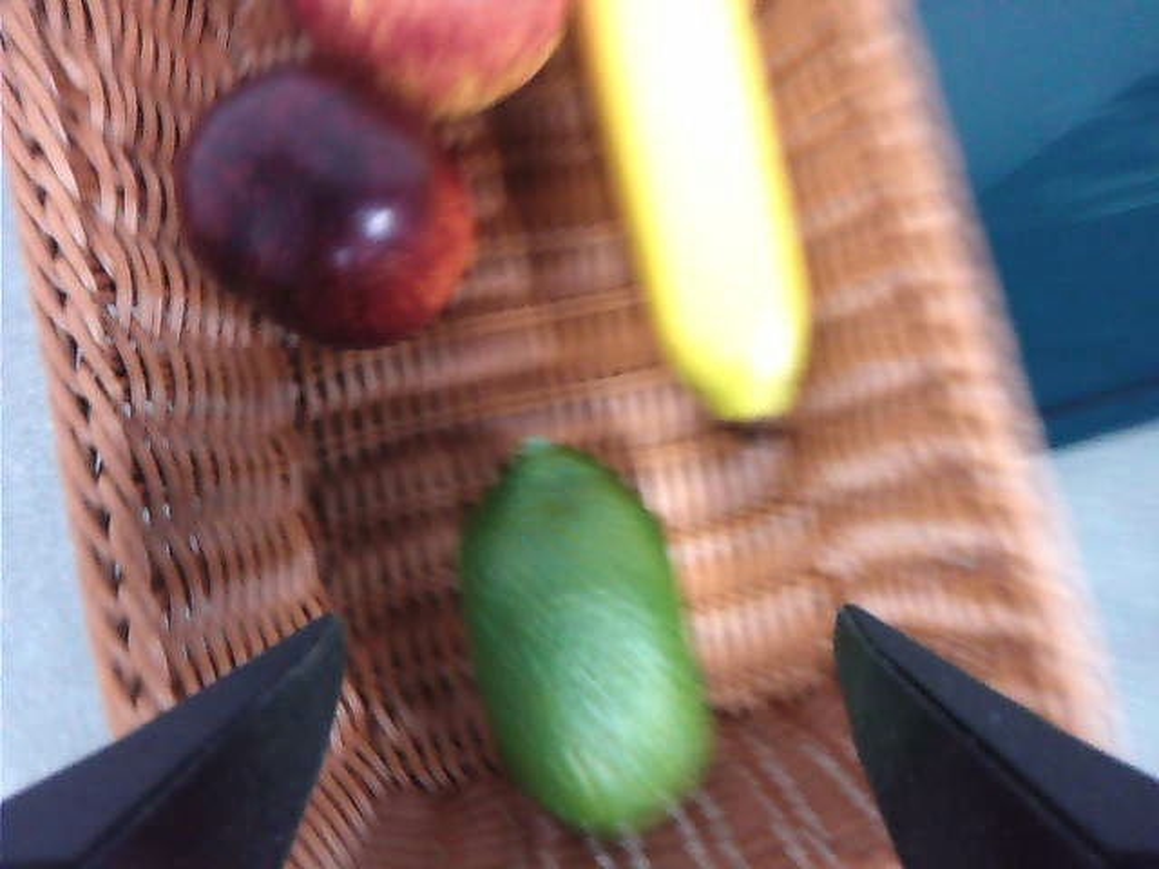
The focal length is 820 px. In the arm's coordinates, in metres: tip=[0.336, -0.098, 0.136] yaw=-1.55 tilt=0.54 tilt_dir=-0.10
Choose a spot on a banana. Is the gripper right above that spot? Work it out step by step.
Banana: pixel (674, 64)
Where the gripper would land: (579, 617)
Error right in the picture ~ 0.024 m
Error up in the picture ~ 0.133 m
Picture right, in the arm's axes = (cos(yaw), sin(yaw)) = (cos(-1.55), sin(-1.55)) = (0.021, -1.000)
Picture up, in the arm's axes = (-sin(yaw), cos(yaw)) = (1.000, 0.021)
Move = error right * picture right + error up * picture up = 0.024 * (0.021, -1.000) + 0.133 * (1.000, 0.021) = (0.134, -0.021) m
New position = tip + move = (0.336, -0.098) + (0.134, -0.021) = (0.470, -0.119) m
Distance to move = sqrt(0.134**2 + (-0.021)**2) = 0.136 m
Lined up (within 0.02 m)? 0.136 >= 0.02, so no
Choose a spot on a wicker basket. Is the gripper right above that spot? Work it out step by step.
Wicker basket: pixel (263, 480)
Where the gripper would land: (579, 617)
Error right in the picture ~ -0.077 m
Error up in the picture ~ 0.034 m
Picture right, in the arm's axes = (cos(yaw), sin(yaw)) = (cos(-1.55), sin(-1.55)) = (0.021, -1.000)
Picture up, in the arm's axes = (-sin(yaw), cos(yaw)) = (1.000, 0.021)
Move = error right * picture right + error up * picture up = -0.077 * (0.021, -1.000) + 0.034 * (1.000, 0.021) = (0.032, 0.078) m
New position = tip + move = (0.336, -0.098) + (0.032, 0.078) = (0.368, -0.020) m
Distance to move = sqrt(0.032**2 + 0.078**2) = 0.084 m
Lined up (within 0.02 m)? 0.084 >= 0.02, so no
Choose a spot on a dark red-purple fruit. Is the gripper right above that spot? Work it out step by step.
Dark red-purple fruit: pixel (323, 207)
Where the gripper would land: (579, 617)
Error right in the picture ~ -0.055 m
Error up in the picture ~ 0.086 m
Picture right, in the arm's axes = (cos(yaw), sin(yaw)) = (cos(-1.55), sin(-1.55)) = (0.021, -1.000)
Picture up, in the arm's axes = (-sin(yaw), cos(yaw)) = (1.000, 0.021)
Move = error right * picture right + error up * picture up = -0.055 * (0.021, -1.000) + 0.086 * (1.000, 0.021) = (0.085, 0.057) m
New position = tip + move = (0.336, -0.098) + (0.085, 0.057) = (0.421, -0.041) m
Distance to move = sqrt(0.085**2 + 0.057**2) = 0.102 m
Lined up (within 0.02 m)? 0.102 >= 0.02, so no
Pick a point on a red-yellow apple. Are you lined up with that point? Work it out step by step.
Red-yellow apple: pixel (453, 55)
Where the gripper would land: (579, 617)
Error right in the picture ~ -0.028 m
Error up in the picture ~ 0.124 m
Picture right, in the arm's axes = (cos(yaw), sin(yaw)) = (cos(-1.55), sin(-1.55)) = (0.021, -1.000)
Picture up, in the arm's axes = (-sin(yaw), cos(yaw)) = (1.000, 0.021)
Move = error right * picture right + error up * picture up = -0.028 * (0.021, -1.000) + 0.124 * (1.000, 0.021) = (0.123, 0.031) m
New position = tip + move = (0.336, -0.098) + (0.123, 0.031) = (0.459, -0.067) m
Distance to move = sqrt(0.123**2 + 0.031**2) = 0.127 m
Lined up (within 0.02 m)? 0.127 >= 0.02, so no
